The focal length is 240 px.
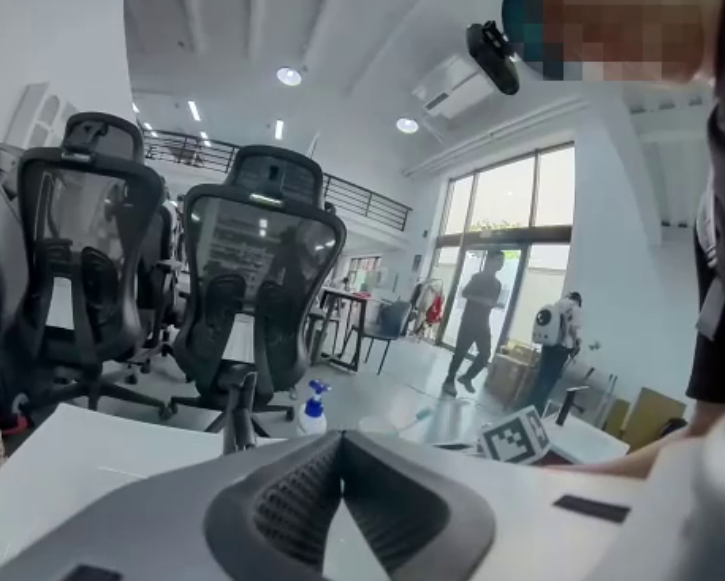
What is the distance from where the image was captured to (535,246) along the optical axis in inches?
148.49

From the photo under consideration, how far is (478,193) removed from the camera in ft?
16.530

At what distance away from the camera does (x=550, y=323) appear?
2216mm

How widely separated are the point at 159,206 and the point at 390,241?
602.6 cm

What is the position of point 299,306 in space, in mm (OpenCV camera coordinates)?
(-213, 53, 794)

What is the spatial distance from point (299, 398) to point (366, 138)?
19.763ft

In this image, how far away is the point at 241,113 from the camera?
14.392ft

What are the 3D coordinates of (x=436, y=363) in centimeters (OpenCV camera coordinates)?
(115.8, 111.4, 356.8)

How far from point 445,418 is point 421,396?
35.5 cm

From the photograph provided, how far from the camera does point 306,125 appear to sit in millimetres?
4953

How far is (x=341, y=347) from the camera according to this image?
106.16 inches

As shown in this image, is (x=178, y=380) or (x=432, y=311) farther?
(x=432, y=311)

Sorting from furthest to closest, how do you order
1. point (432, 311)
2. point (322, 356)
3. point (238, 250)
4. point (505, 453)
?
point (432, 311)
point (322, 356)
point (238, 250)
point (505, 453)

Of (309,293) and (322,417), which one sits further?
(309,293)

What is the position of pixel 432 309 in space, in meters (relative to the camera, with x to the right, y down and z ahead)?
(1.502, 0.391, 5.034)

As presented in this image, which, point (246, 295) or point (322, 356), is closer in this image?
point (246, 295)

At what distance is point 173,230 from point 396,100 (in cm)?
586.2

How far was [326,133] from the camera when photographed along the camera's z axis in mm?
5166

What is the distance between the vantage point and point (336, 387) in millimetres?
1829

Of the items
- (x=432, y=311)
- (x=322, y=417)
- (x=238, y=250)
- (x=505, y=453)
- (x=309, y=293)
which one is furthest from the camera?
(x=432, y=311)

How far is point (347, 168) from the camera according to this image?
18.594 ft

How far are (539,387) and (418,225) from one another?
15.621 feet

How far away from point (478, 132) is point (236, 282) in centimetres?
558.0
